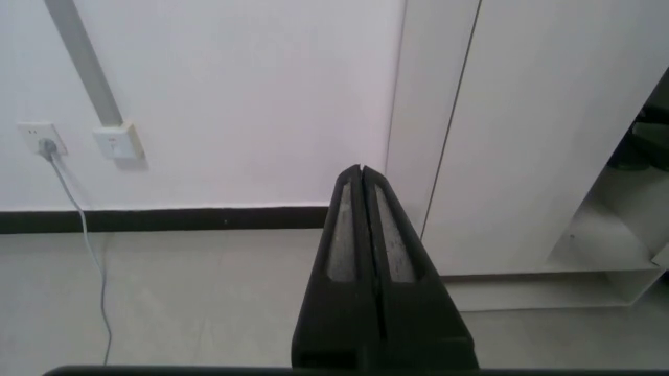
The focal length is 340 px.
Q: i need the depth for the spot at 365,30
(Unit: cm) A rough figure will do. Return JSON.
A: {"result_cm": 58}
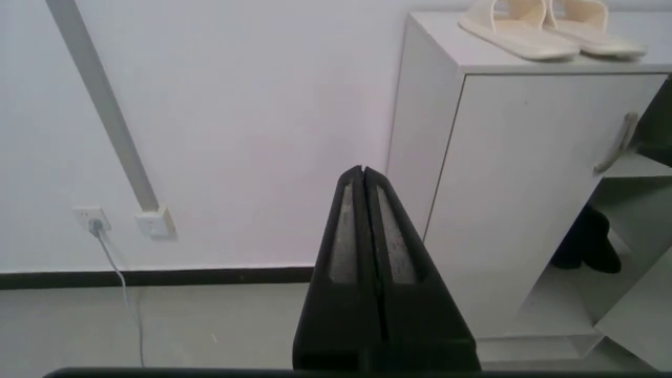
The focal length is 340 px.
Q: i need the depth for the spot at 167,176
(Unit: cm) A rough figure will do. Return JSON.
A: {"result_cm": 74}
